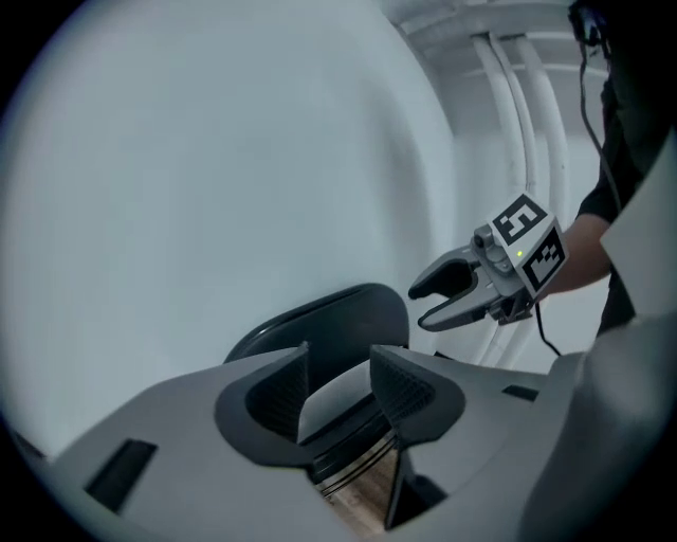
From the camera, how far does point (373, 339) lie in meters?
0.33

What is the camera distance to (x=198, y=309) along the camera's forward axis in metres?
0.17

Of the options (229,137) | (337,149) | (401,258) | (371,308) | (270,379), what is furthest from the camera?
(401,258)

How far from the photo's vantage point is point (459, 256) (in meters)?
0.20

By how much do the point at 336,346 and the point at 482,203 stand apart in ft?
3.46

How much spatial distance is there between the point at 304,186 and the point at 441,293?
0.28 meters

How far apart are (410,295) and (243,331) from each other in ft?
0.88

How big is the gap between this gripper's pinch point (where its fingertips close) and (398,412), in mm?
55

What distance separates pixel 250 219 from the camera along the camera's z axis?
0.635 feet

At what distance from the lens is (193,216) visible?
0.15 m

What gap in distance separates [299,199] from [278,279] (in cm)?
12.9

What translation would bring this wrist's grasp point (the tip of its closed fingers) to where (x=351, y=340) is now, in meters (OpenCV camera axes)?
(0.018, 0.082, 0.187)

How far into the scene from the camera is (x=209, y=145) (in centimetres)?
13.5

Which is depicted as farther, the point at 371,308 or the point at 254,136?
the point at 371,308

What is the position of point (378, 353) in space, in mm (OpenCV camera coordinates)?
(23, 48, 86)

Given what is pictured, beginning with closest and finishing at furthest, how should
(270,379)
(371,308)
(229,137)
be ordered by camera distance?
(270,379) < (229,137) < (371,308)

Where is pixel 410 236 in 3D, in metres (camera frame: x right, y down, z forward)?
(0.215, -0.101, 0.447)

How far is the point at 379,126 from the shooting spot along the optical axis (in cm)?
29.6

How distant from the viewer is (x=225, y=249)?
183mm

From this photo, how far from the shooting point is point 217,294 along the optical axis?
0.610 feet

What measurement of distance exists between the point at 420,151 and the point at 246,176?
52.1cm

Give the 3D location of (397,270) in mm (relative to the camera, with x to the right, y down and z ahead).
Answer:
(165, -1, 436)

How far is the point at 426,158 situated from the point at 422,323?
1.839ft

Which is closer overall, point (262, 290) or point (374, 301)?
point (262, 290)

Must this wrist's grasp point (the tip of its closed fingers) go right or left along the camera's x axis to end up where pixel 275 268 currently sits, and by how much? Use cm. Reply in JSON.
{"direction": "left", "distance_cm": 10.3}

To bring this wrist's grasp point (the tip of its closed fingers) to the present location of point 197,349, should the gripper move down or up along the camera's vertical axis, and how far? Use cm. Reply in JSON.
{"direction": "down", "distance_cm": 6.1}

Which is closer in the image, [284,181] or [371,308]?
[284,181]
